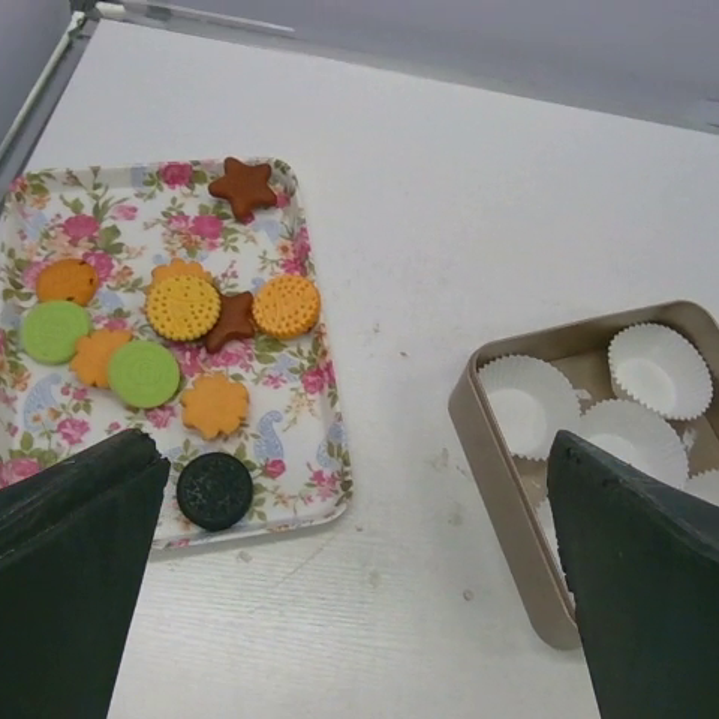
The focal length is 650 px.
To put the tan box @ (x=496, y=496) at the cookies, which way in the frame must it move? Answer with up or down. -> up
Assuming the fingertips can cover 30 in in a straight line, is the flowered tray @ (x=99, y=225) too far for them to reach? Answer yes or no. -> no
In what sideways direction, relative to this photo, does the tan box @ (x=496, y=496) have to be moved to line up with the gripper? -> left
